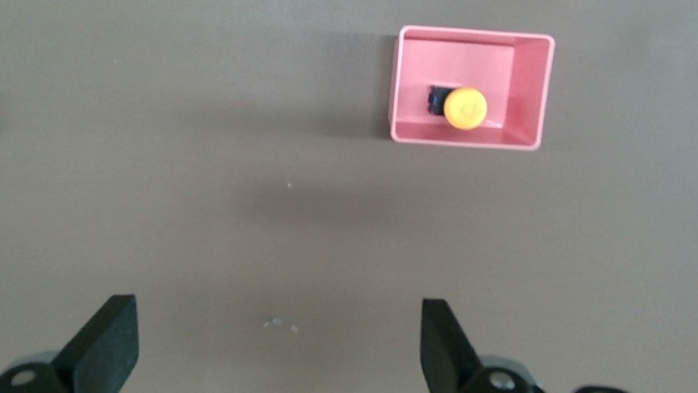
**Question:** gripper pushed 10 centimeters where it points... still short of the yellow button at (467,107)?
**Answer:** yes

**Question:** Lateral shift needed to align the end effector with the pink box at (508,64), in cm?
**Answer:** right 22.0 centimeters

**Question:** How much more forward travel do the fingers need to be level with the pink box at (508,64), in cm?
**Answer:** 36.4 centimeters

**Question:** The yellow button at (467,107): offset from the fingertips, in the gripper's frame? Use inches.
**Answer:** right 6.0 inches, up 2.1 inches, forward 11.3 inches

